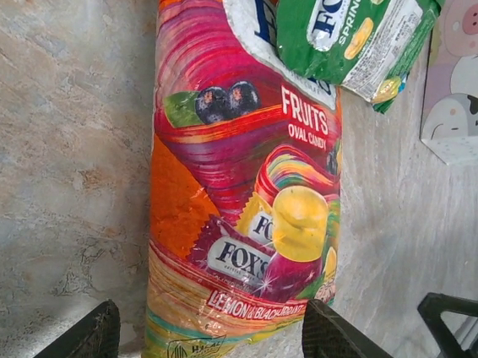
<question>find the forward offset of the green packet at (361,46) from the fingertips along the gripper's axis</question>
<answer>9.6 cm</answer>
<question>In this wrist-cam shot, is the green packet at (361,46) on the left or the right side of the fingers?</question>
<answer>Right</answer>
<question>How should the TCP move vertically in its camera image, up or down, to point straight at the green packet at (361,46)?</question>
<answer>Up</answer>
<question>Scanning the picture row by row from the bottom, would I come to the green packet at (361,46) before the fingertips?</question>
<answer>No</answer>
